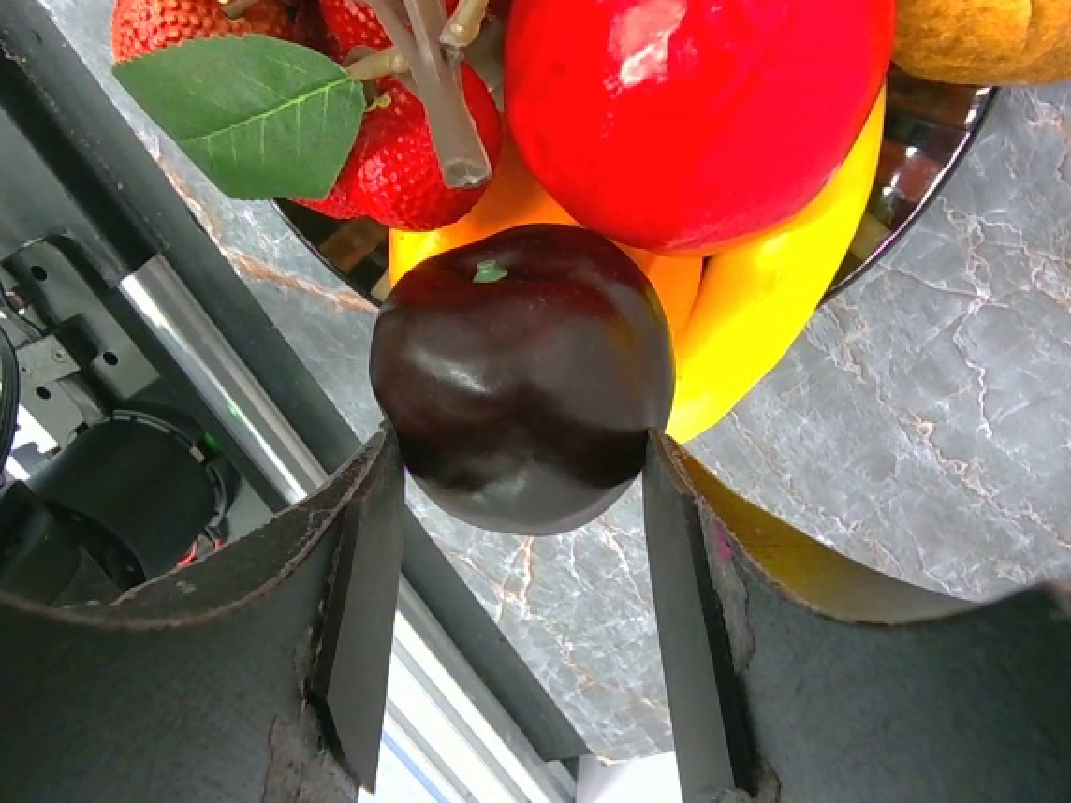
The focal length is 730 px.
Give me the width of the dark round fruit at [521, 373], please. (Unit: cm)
Maybe 5.8 cm.
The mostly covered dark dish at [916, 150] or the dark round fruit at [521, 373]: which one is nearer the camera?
That's the dark round fruit.
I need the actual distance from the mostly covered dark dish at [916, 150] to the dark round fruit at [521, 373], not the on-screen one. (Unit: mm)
Just about 143 mm.
